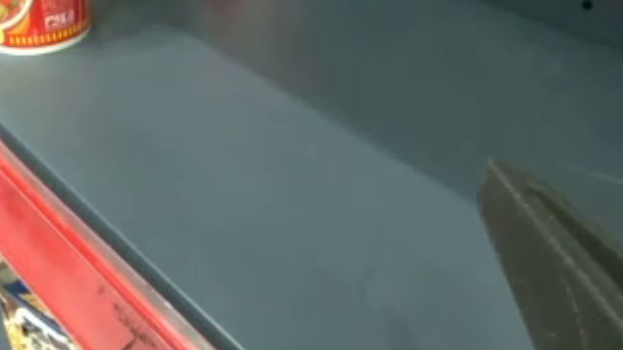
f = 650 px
- sensor-to-surface at column 10, row 78 distance: 33.8 centimeters
- sensor-to-surface at column 42, row 349 distance: 53.0 centimeters
- distance camera to the surface at column 149, row 230: 26.3 centimeters
